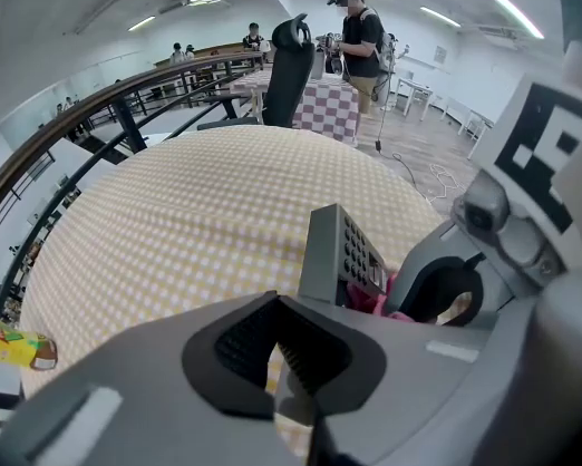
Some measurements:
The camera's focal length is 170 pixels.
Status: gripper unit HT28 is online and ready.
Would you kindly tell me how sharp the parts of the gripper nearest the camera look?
Rather blurry

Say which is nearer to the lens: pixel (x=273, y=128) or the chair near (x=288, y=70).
Closer: pixel (x=273, y=128)

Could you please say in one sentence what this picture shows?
A gripper is held over a table with a checked cloth, close to a grey device with buttons, in a large bright room with people in the background.

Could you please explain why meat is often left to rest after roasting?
Resting lets the juices settle back through the meat, so less is lost when it is carved.

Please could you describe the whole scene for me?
The view looks past a grey gripper onto a table with a pale yellow and white checked cloth, where a grey device with buttons stands near something pink. A dark office chair and another checked table are beyond it, with a person in dark clothes standing nearby. A railing runs along the left, and more people can be seen further back in the white-walled room.

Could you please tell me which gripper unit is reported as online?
HT28

